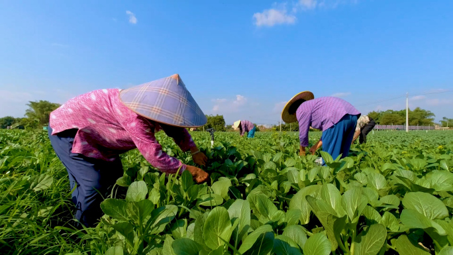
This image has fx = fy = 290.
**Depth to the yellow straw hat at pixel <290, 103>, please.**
2.657 meters

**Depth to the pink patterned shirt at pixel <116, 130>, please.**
1.440 meters

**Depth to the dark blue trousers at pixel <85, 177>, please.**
1.480 meters

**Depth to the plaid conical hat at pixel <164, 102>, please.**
1.274 meters

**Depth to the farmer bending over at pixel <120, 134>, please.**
1.440 meters

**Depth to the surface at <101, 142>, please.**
1.487 meters

